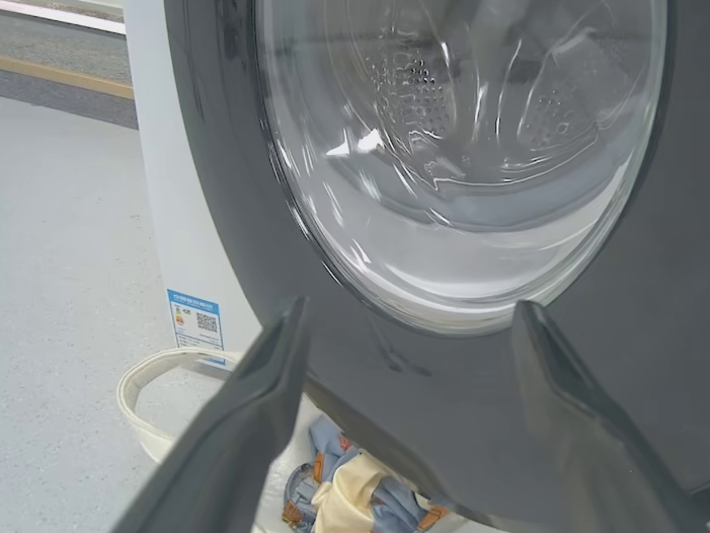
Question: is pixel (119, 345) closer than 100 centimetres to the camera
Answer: yes

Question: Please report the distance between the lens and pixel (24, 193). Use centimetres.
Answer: about 105.3 centimetres

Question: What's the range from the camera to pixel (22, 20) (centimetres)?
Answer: about 139.1 centimetres

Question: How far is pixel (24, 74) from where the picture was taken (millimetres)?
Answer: about 1311 millimetres

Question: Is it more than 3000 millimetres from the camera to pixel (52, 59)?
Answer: no

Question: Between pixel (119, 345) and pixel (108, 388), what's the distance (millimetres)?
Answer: about 79 millimetres

